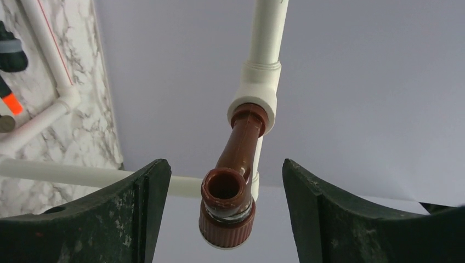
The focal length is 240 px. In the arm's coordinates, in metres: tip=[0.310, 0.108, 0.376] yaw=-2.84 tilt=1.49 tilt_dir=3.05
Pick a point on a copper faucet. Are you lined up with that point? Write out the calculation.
Copper faucet: at (228, 203)
Where the gripper would land if lowered straight down: left of the picture
Gap right in the picture ≈ -0.025 m, ignoring height (the point only appears right of the landing spot because of the viewpoint)
Gap up in the picture ≈ 0.038 m
Picture right, in the arm's axes = (cos(yaw), sin(yaw)) = (cos(-2.84), sin(-2.84)) = (-0.955, -0.297)
Picture up, in the arm's axes = (-sin(yaw), cos(yaw)) = (0.297, -0.955)
Move = gap right * picture right + gap up * picture up = -0.025 * (-0.955, -0.297) + 0.038 * (0.297, -0.955) = (0.035, -0.029) m
Target = tip + move = (0.310, 0.108) + (0.035, -0.029) = (0.345, 0.079) m
Length of the move = sqrt(0.035^2 + (-0.029)^2) = 0.045 m
Lined up (within 0.02 m)? 0.045 >= 0.02, so no
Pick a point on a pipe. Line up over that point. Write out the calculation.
Pipe: at (41, 171)
Where the gripper would land if lowered straight down: left of the picture
Gap right in the picture ≈ -0.002 m
Gap up in the picture ≈ -0.159 m
Picture right, in the arm's axes = (cos(yaw), sin(yaw)) = (cos(-2.84), sin(-2.84)) = (-0.955, -0.297)
Picture up, in the arm's axes = (-sin(yaw), cos(yaw)) = (0.297, -0.955)
Move = gap right * picture right + gap up * picture up = -0.002 * (-0.955, -0.297) + (-0.159) * (0.297, -0.955) = (-0.045, 0.152) m
Target = tip + move = (0.310, 0.108) + (-0.045, 0.152) = (0.265, 0.260) m
Length of the move = sqrt((-0.045)^2 + 0.152^2) = 0.159 m
Lined up to begin with (within 0.02 m)? 0.159 >= 0.02, so no
